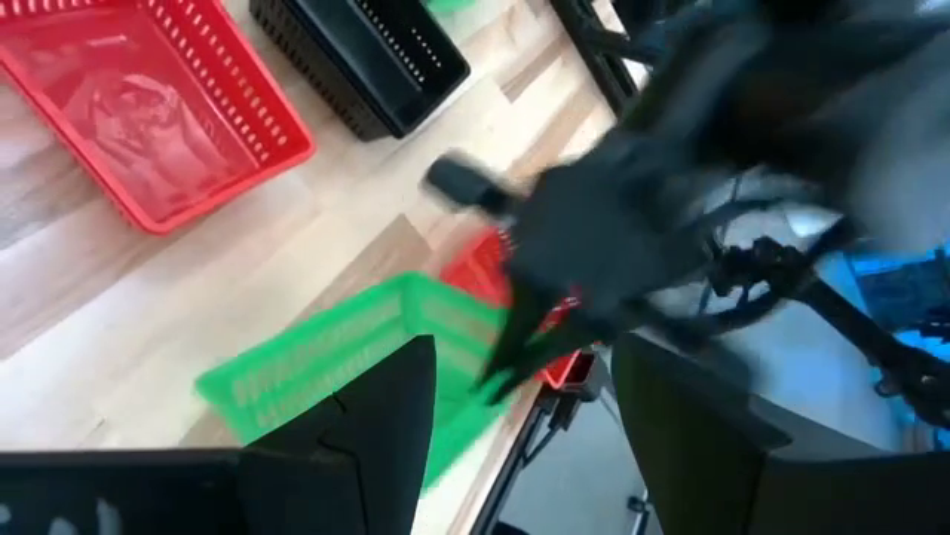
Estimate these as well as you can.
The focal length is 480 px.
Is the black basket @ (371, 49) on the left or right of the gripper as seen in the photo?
Left.

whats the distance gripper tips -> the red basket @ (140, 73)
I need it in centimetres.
33.2 cm.

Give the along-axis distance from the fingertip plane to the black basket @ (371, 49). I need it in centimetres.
Estimated 37.5 cm.

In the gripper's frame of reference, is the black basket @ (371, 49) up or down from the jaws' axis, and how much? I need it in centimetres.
Shift 9.7 cm up.

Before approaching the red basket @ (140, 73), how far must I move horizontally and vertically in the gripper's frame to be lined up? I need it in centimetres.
It's 22.7 cm left and 7.1 cm up in the gripper's frame.

